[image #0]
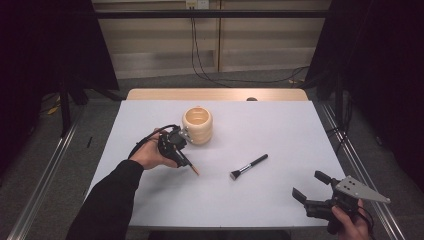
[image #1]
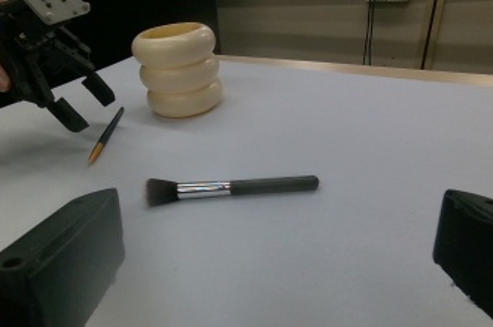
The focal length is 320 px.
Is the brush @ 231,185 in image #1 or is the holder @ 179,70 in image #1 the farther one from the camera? the holder
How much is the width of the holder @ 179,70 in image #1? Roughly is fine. around 10 centimeters
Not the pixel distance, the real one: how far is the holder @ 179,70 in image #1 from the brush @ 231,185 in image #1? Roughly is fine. around 18 centimeters
